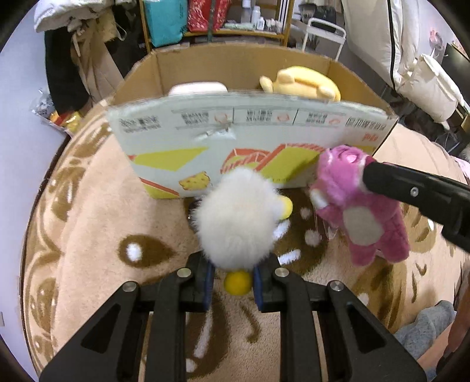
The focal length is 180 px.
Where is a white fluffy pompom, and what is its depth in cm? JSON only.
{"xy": [237, 217], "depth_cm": 8.2}
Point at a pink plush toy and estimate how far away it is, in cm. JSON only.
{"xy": [369, 218], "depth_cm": 10.2}
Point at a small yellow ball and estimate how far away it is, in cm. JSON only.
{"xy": [237, 283], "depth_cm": 8.5}
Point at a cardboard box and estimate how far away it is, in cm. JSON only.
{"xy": [178, 143], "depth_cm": 11.7}
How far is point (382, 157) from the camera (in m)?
0.240
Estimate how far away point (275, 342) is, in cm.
12.2
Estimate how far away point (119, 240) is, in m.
0.155
